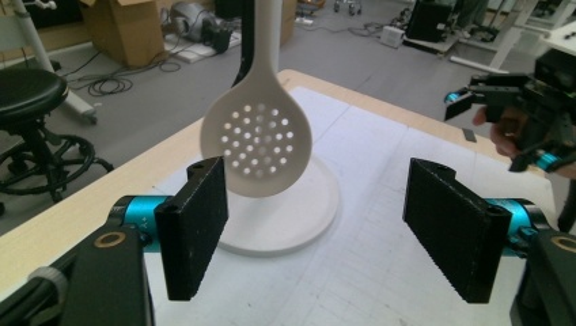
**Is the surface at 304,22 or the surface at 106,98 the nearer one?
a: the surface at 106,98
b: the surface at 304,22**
a: the surface at 106,98

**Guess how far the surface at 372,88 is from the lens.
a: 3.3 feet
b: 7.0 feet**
b: 7.0 feet

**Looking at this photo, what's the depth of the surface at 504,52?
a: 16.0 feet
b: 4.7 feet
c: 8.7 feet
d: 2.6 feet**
c: 8.7 feet

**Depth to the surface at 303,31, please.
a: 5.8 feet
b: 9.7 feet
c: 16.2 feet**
b: 9.7 feet

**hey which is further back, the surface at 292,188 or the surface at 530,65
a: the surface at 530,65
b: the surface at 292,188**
a: the surface at 530,65

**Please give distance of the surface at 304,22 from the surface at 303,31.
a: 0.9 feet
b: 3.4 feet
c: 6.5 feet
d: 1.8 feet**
a: 0.9 feet

